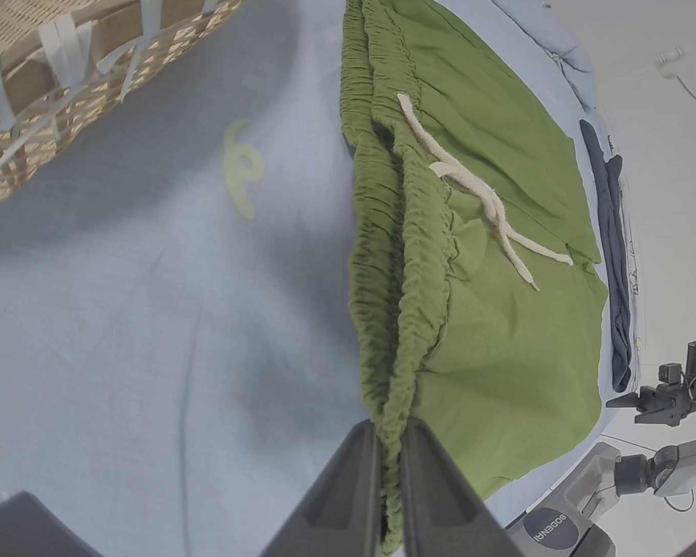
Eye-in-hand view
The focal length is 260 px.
the spot at pixel (263, 191) camera range = 4.9 in.
how much farther the spot at pixel (604, 206) is than the spot at pixel (403, 61) = 10.9 in.
the spot at pixel (454, 179) camera range = 5.4 in.
the spot at pixel (295, 219) camera depth = 5.1 in.
the spot at pixel (327, 439) → the spot at pixel (276, 212) length = 4.6 in.
depth of the spot at pixel (276, 212) = 5.0 in.
lens-to-spot at pixel (327, 439) distance = 4.8 in.
